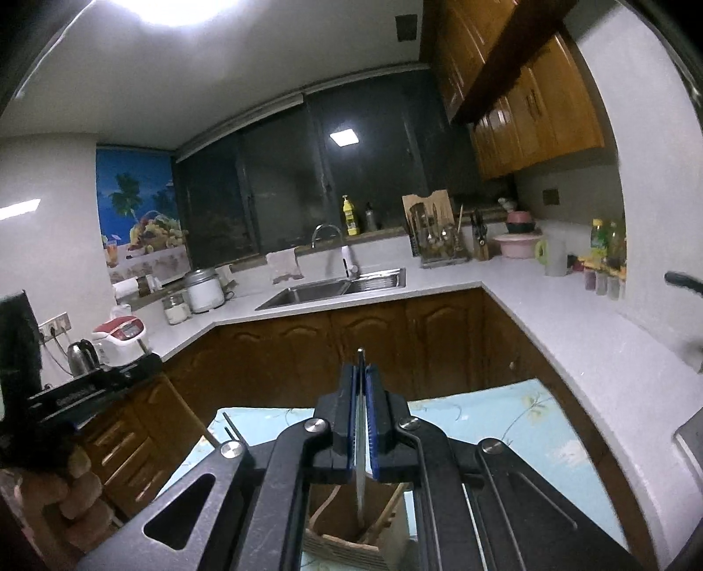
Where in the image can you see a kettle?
[81,356]

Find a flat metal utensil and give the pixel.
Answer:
(360, 479)

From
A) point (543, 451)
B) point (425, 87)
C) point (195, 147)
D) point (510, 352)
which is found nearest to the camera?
point (543, 451)

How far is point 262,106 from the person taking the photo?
5.272 feet

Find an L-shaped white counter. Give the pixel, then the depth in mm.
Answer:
(549, 316), 624 mm

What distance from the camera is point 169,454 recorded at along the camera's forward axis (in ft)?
2.90

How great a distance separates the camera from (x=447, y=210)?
1.46 m

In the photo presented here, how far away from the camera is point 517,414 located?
1.351ft

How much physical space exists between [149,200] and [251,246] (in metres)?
1.00

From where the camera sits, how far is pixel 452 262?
1484 millimetres

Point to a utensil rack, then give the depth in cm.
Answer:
(437, 240), 141.9 cm

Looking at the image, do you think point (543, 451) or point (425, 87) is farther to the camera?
point (425, 87)

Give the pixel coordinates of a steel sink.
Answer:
[333, 288]

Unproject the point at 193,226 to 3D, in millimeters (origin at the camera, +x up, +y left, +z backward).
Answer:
(661, 1451, -2023)

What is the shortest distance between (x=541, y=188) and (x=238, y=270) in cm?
212.3

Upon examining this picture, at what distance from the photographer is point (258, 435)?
51.6cm

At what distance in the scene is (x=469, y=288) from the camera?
3.680 ft

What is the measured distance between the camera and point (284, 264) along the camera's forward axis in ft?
5.92

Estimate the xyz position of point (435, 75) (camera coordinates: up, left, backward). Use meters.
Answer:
(1.543, -0.534, -1.311)

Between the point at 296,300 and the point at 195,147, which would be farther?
the point at 195,147

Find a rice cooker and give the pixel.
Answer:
(120, 334)

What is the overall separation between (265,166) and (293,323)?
1.31m

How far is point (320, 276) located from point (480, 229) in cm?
105.1
